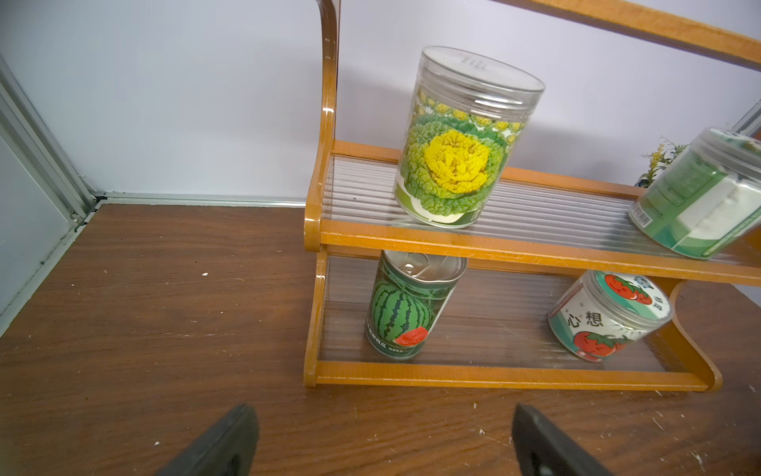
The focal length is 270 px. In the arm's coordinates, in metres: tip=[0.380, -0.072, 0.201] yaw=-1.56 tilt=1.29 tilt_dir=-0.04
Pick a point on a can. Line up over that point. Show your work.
Can: pixel (412, 305)
Where the gripper would land: below the image
Error right in the image ≈ 0.039 m
Error up in the image ≈ 0.106 m
Image right, in the arm's axes = (cos(yaw), sin(yaw)) = (cos(-1.56), sin(-1.56)) = (0.011, -1.000)
Image up, in the arm's axes = (-sin(yaw), cos(yaw)) = (1.000, 0.011)
Move = error right × image right + error up × image up = 0.039 × (0.011, -1.000) + 0.106 × (1.000, 0.011) = (0.106, -0.038) m
Target = tip + move = (0.380, -0.072) + (0.106, -0.038) = (0.486, -0.110) m
Length of the move = √(0.106² + (-0.038)²) = 0.113 m
Lined up before moving (within 0.02 m)? 0.113 ≥ 0.02, so no
